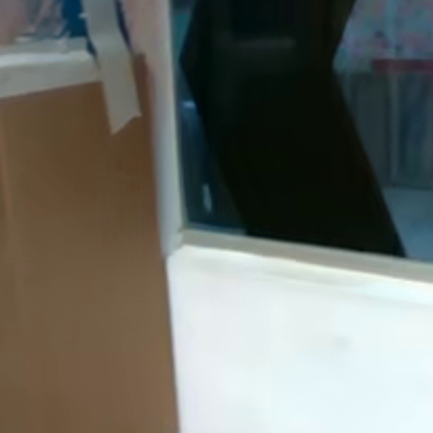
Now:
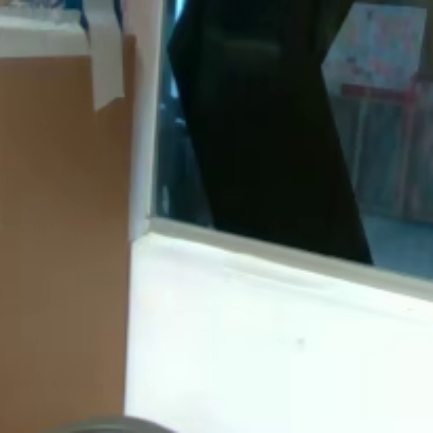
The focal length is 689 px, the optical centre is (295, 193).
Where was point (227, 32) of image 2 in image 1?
[237, 35]
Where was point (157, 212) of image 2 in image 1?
[191, 222]
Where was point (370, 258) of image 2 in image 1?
[403, 250]
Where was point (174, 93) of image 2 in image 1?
[190, 104]
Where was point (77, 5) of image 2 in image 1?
[81, 32]
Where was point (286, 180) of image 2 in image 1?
[310, 180]
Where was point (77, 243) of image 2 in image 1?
[110, 266]
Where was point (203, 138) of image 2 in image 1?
[224, 146]
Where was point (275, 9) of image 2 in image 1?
[280, 9]
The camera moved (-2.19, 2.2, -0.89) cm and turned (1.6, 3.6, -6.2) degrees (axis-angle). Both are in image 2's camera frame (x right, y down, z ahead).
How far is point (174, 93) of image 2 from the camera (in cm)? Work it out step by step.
In image 1: (190, 104)
Lens distortion: small
With the camera's turn undone = (190, 104) rotated by (-1.6, -3.6, 6.2) degrees = (155, 109)
Shift in x = 155 - 174 = -19 px
Pixels from centre = 155 - 295 = -140 px
Depth = (focal length * move right - pixels from centre * move ahead) / shift = (689 * (-2.19) - (-140) * (-0.89)) / (-19) = (-1508.91 - 124.6) / (-19) = -1633.51 / (-19) = 86.0 cm
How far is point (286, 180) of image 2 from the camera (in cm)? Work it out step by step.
In image 1: (310, 180)
Lens distortion: small
With the camera's turn undone = (310, 180) rotated by (-1.6, -3.6, 6.2) degrees = (267, 199)
Shift in x = 267 - 286 = -19 px
Pixels from centre = 267 - 295 = -28 px
Depth = (focal length * move right - pixels from centre * move ahead) / shift = (689 * (-2.19) - (-28) * (-0.89)) / (-19) = (-1508.91 - 24.92) / (-19) = -1533.83 / (-19) = 80.7 cm
